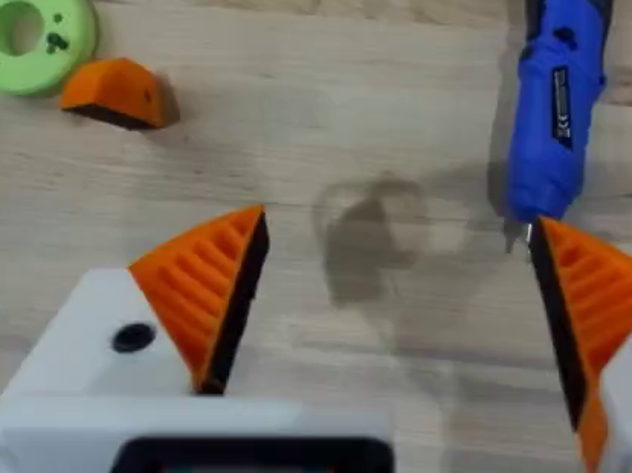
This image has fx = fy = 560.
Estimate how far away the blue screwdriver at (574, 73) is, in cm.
34.9
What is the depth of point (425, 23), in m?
0.38
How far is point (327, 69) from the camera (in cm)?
38.5
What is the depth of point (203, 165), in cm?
38.7
